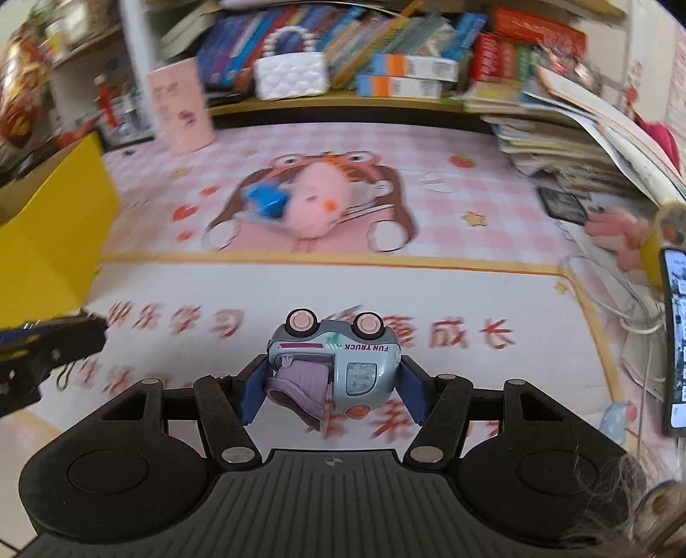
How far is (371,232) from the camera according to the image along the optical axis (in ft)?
0.95

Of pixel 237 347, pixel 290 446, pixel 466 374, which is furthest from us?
pixel 237 347

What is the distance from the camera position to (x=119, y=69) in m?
0.67

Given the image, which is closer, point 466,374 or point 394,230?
point 466,374

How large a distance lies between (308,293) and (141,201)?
1.009 ft

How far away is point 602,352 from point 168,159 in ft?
2.08

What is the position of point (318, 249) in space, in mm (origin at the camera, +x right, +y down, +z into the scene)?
(-13, -32, 278)

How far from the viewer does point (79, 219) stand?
0.866 ft

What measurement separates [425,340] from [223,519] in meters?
0.19

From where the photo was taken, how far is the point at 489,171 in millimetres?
368

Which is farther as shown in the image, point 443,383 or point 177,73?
point 177,73

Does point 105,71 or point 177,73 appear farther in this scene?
point 105,71

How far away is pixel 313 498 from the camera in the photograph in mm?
46

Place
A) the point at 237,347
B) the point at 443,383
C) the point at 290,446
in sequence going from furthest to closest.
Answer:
the point at 237,347 > the point at 290,446 > the point at 443,383

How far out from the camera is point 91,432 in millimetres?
49

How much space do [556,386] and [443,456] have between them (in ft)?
0.58

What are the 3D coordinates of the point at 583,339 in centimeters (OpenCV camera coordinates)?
(19.8, 4.3, 19.3)

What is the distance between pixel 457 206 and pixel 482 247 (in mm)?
66

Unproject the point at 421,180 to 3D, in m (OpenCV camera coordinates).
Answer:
(0.104, -0.124, 0.353)

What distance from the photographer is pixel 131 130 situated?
24.55 inches

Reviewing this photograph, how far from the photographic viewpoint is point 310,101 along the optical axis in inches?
19.82

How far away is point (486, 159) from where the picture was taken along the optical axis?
393 millimetres

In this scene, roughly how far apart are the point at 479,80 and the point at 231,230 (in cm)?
52.4
